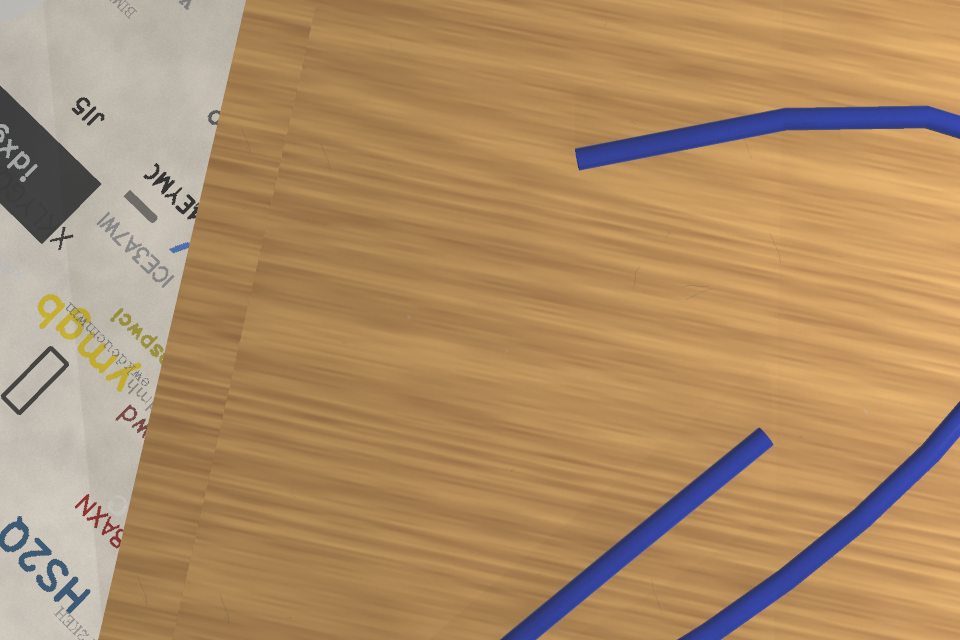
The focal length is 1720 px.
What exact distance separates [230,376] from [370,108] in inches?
2.67

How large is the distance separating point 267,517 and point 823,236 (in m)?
0.137

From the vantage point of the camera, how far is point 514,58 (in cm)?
38.8

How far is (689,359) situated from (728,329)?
11mm

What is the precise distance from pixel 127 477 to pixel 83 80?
21.1cm

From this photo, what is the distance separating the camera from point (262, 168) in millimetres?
386

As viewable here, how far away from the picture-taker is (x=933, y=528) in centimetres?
37.3

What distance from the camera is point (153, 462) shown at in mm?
379

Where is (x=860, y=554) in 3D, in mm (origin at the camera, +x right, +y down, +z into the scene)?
(82, 51, 373)

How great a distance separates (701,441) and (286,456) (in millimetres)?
91

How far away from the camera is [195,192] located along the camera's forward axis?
900 millimetres

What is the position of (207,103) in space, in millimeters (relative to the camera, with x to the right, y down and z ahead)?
(-143, -114, 905)

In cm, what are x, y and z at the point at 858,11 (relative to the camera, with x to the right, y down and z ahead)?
(8.5, -6.9, 38.6)

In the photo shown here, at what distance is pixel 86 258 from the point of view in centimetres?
89.7

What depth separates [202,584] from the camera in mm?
377

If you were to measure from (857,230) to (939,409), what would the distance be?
0.043m

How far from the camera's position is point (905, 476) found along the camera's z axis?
0.369 meters

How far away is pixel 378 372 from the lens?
0.381m
